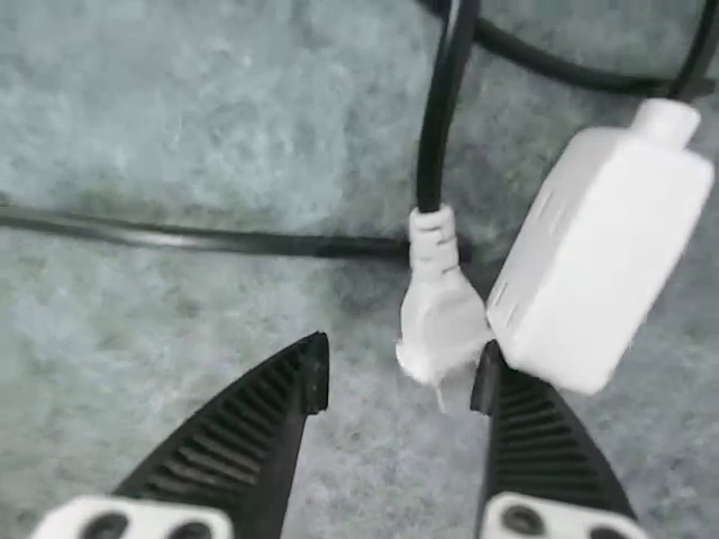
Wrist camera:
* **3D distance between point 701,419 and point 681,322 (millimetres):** 32
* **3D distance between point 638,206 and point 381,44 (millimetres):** 59
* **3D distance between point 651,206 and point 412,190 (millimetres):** 48
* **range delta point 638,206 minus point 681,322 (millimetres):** -39
